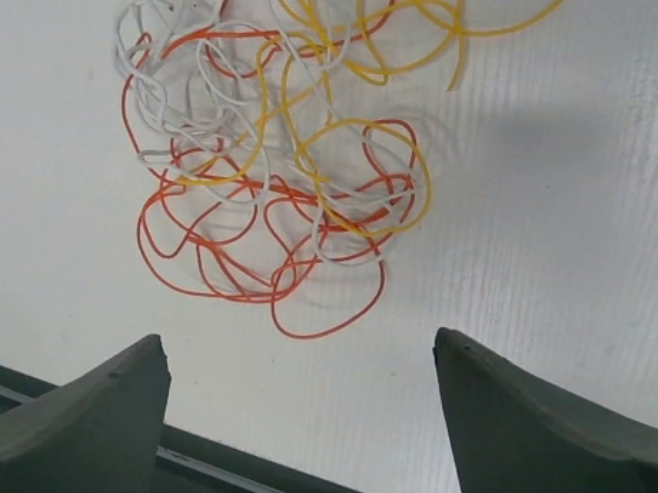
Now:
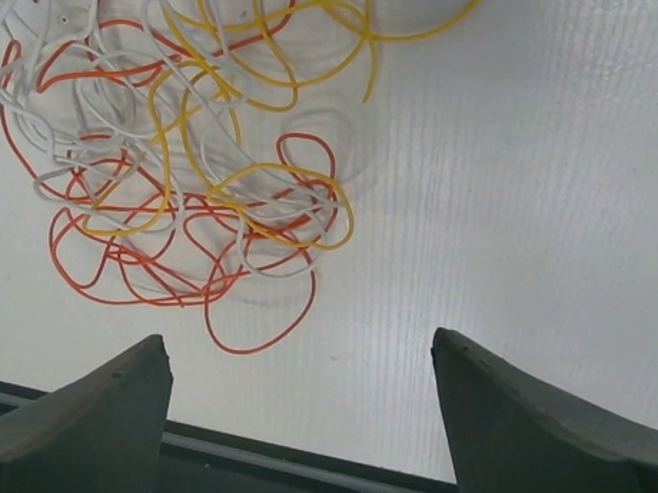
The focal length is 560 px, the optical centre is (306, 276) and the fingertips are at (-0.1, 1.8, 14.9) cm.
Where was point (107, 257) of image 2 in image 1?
[187, 240]
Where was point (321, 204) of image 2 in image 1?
[399, 194]
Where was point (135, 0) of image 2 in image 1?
[254, 7]
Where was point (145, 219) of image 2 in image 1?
[231, 188]
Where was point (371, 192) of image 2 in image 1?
[448, 186]
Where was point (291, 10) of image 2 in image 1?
[388, 10]
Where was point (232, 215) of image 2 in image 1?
[312, 202]
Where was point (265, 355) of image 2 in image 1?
[322, 365]
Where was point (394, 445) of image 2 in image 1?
[449, 488]
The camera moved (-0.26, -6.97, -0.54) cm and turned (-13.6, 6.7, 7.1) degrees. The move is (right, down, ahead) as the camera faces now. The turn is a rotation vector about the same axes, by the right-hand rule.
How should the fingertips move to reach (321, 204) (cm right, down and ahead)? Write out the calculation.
Same point in image 1: (399, 194)
Lens distortion: small
Without the rotation = (399, 194) rotated by (13.6, -6.7, -7.1) degrees = (317, 45)
Disparity in y = 45 − 204 = -159 px
Pixels from centre = 45 − 276 = -231 px
Depth = (focal length × move down − pixels from centre × move ahead) ÷ disparity = (560 × (-6.97) − (-231) × (-0.54)) ÷ (-159) = (-3903.2 − 124.74) ÷ (-159) = -4027.94 ÷ (-159) = 25.3 cm
Right of the camera = (x − centre x) × depth ÷ focal length = (321 − 306) × 25.3 ÷ 560 = 0.7 cm
Down from the camera = (y − centre y) × depth ÷ focal length = (204 − 276) × 25.3 ÷ 560 = -3.3 cm
Offset = (right, down, depth) − fingertips = (0.7, -3.3, 25.3) − (-0.1, 1.8, 14.9) = (0.8, -5.1, 10.4) cm
Between the fingers? no
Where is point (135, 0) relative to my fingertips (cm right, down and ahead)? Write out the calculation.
Same point in image 1: (254, 7)
Lens distortion: small
Without the rotation = (254, 7) rotated by (13.6, -6.7, -7.1) degrees = (124, -176)
Disparity in y = -176 − 0 = -176 px
Pixels from centre = -176 − 276 = -452 px
Depth = (focal length × move down − pixels from centre × move ahead) ÷ disparity = (560 × (-6.97) − (-452) × (-0.54)) ÷ (-176) = (-3903.2 − 244.08) ÷ (-176) = -4147.28 ÷ (-176) = 23.6 cm
Right of the camera ≈ -7.3 cm
Down from the camera ≈ -11.7 cm
Offset = (right, down, depth) − fingertips = (-7.3, -11.7, 23.6) − (-0.1, 1.8, 14.9) = (-7.2, -13.5, 8.7) cm
Between the fingers? no
